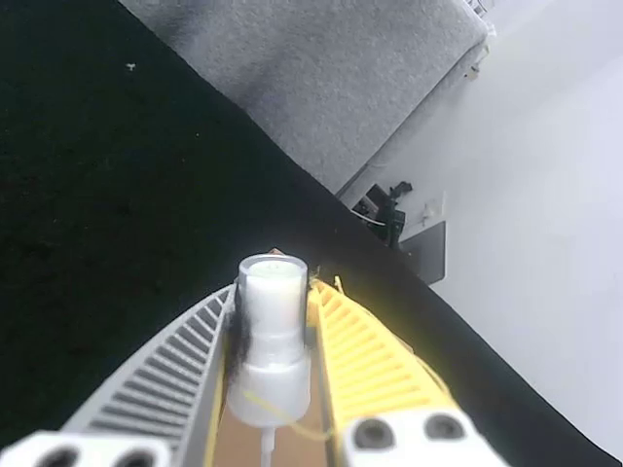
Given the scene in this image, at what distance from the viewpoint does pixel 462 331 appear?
553 millimetres

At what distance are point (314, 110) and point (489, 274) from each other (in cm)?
88.0

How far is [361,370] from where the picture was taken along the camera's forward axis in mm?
99

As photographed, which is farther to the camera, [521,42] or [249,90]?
[521,42]

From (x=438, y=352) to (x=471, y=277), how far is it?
2.849ft

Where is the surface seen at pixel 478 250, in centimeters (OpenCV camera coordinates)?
(53.5, 7.3, 133.4)

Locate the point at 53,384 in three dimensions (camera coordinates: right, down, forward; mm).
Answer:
(-133, 85, 238)

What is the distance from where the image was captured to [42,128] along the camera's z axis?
1.003ft

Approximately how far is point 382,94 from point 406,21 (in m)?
0.087

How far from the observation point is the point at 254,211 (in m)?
0.405

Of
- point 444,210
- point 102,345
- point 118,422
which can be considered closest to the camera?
point 118,422

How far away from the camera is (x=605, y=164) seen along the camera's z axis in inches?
43.40

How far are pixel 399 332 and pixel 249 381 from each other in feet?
1.192

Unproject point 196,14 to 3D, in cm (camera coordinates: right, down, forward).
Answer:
(-11.6, -23.5, 49.0)

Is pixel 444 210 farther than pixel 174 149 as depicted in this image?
Yes

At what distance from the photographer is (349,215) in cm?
50.8

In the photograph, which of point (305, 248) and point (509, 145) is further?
point (509, 145)

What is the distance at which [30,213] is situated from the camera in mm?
274

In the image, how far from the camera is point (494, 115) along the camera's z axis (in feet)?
5.538

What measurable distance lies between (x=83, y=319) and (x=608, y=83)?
149.5cm

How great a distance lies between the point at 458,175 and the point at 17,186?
160.8 cm

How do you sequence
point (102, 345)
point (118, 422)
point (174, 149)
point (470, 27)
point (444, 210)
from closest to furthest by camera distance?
point (118, 422), point (102, 345), point (174, 149), point (470, 27), point (444, 210)

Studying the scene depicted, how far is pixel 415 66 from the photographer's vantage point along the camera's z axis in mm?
540
